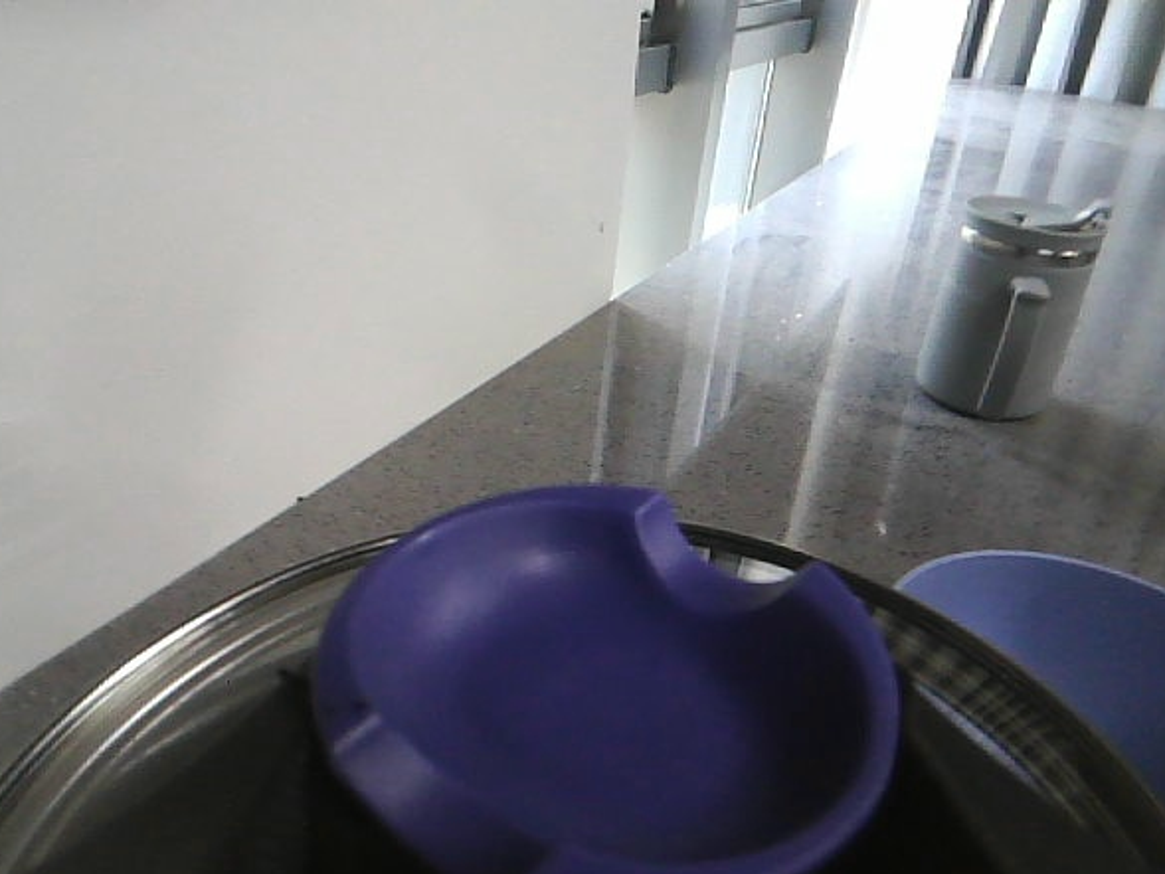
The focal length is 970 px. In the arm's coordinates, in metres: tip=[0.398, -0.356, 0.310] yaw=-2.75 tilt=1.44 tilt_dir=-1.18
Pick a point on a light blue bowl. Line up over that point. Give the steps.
Light blue bowl: at (1138, 657)
Where the gripper would land: (600, 712)
Error right in the image ≈ 0.219 m
Error up in the image ≈ 0.204 m
Image right, in the arm's axes = (cos(yaw), sin(yaw)) = (cos(-2.75), sin(-2.75)) = (-0.924, -0.382)
Image up, in the arm's axes = (-sin(yaw), cos(yaw)) = (0.382, -0.924)
Move = error right × image right + error up × image up = 0.219 × (-0.924, -0.382) + 0.204 × (0.382, -0.924) = (-0.124, -0.272) m
Target = tip + move = (0.398, -0.356) + (-0.124, -0.272) = (0.274, -0.628) m
Length of the move = √((-0.124)² + (-0.272)²) = 0.299 m
Lined up to begin with (within 0.02 m)? 0.299 ≥ 0.02, so no
